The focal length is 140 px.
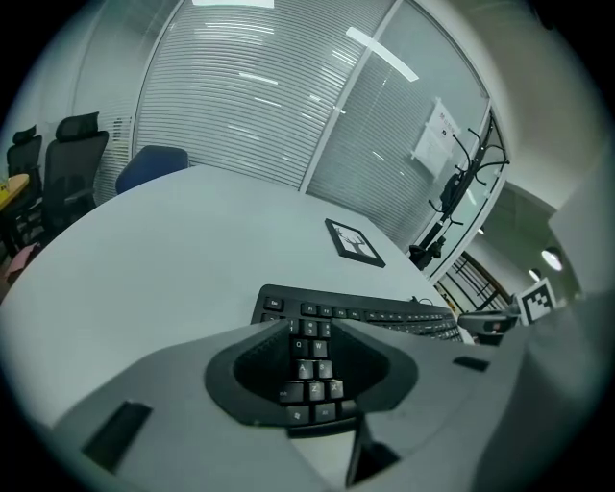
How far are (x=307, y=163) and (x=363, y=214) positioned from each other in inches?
19.20

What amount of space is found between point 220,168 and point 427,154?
1.231 metres

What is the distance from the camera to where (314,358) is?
12.3cm

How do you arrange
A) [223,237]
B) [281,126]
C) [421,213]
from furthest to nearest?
[421,213] > [281,126] > [223,237]

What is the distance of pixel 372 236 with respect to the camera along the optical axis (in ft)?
1.941

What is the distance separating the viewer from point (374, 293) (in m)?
0.273

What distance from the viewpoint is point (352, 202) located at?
33.58 inches

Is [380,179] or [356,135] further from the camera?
[380,179]

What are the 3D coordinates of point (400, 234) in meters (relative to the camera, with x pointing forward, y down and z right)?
(1.056, -0.094, 0.740)

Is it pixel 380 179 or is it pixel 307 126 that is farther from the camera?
pixel 380 179

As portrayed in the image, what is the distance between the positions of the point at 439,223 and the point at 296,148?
3.015 feet

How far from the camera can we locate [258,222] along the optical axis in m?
0.322

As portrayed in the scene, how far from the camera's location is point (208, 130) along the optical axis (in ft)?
1.645

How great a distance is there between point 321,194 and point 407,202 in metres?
0.643

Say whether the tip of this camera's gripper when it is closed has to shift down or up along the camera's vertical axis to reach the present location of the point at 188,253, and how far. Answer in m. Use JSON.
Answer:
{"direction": "up", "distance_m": 0.044}

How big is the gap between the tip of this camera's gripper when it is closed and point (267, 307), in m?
0.053

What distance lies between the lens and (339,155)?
68.6 cm

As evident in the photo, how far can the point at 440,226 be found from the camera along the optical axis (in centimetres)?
69.0

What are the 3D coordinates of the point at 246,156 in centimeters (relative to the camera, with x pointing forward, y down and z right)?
(61.7, -45.0, -31.0)

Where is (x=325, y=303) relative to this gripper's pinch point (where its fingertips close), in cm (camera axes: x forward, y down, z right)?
(5.1, 1.3, 1.1)

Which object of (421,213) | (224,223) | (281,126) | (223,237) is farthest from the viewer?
(421,213)

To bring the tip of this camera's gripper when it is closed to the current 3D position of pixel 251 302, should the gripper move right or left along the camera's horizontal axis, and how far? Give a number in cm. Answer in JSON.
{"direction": "left", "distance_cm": 7.9}

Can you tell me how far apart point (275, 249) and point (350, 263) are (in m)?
0.179

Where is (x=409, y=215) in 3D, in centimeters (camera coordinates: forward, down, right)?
(96.2, -23.6, 77.1)

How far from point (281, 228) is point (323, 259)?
0.128 m

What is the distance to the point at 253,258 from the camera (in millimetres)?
227

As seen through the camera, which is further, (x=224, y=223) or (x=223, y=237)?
(x=224, y=223)
